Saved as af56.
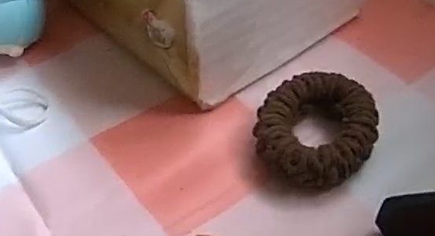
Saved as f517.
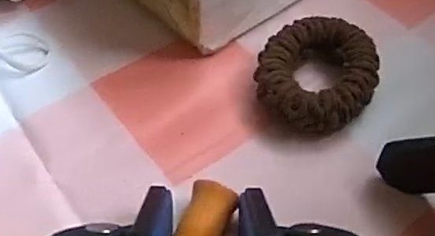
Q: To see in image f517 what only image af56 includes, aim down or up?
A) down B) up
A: B)
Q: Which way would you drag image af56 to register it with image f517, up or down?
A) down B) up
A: B)
